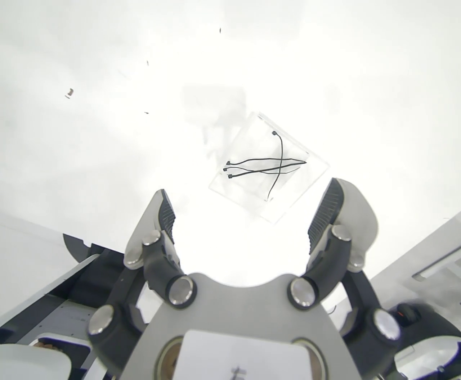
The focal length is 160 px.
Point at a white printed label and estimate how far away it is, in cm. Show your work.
Pixel: (207, 355)
Opposite edges: (179, 354), (308, 354)
Size in the image = 308 − 179 = 129 px
Actual size ≈ 3.4 cm
Depth = focal length × actual size / size in the image = 160 × 3.4 / 129 = 4.2 cm
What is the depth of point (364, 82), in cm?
16.7
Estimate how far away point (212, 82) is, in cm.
16.5
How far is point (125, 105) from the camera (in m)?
0.17
